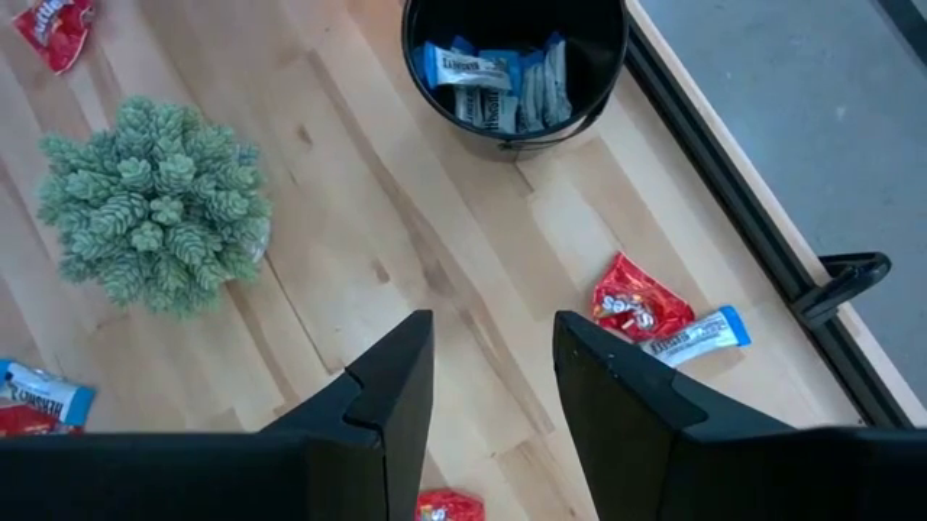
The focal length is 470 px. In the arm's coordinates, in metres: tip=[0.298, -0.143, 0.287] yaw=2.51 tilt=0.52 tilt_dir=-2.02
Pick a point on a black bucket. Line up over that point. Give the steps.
Black bucket: at (503, 23)
Spot straight below the gripper: (511, 331)
Offset right in the image ~ -0.002 m
Offset up in the image ~ 0.255 m
Image right, in the arm's axes = (cos(yaw), sin(yaw)) = (cos(2.51), sin(2.51)) = (-0.807, 0.590)
Image up, in the arm's axes = (-sin(yaw), cos(yaw)) = (-0.590, -0.807)
Move = offset right * image right + offset up * image up = -0.002 * (-0.807, 0.590) + 0.255 * (-0.590, -0.807) = (-0.149, -0.207) m
New position = tip + move = (0.298, -0.143) + (-0.149, -0.207) = (0.149, -0.350) m
Length of the move = sqrt((-0.149)**2 + (-0.207)**2) = 0.255 m
Already lined up (within 0.02 m)? 0.255 >= 0.02, so no
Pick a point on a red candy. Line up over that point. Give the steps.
Red candy: at (639, 308)
Spot straight below the gripper: (511, 331)
Offset right in the image ~ 0.103 m
Offset up in the image ~ 0.018 m
Image right, in the arm's axes = (cos(yaw), sin(yaw)) = (cos(2.51), sin(2.51)) = (-0.807, 0.590)
Image up, in the arm's axes = (-sin(yaw), cos(yaw)) = (-0.590, -0.807)
Move = offset right * image right + offset up * image up = 0.103 * (-0.807, 0.590) + 0.018 * (-0.590, -0.807) = (-0.094, 0.046) m
New position = tip + move = (0.298, -0.143) + (-0.094, 0.046) = (0.204, -0.097) m
Length of the move = sqrt((-0.094)**2 + 0.046**2) = 0.105 m
Already lined up (within 0.02 m)? 0.105 >= 0.02, so no
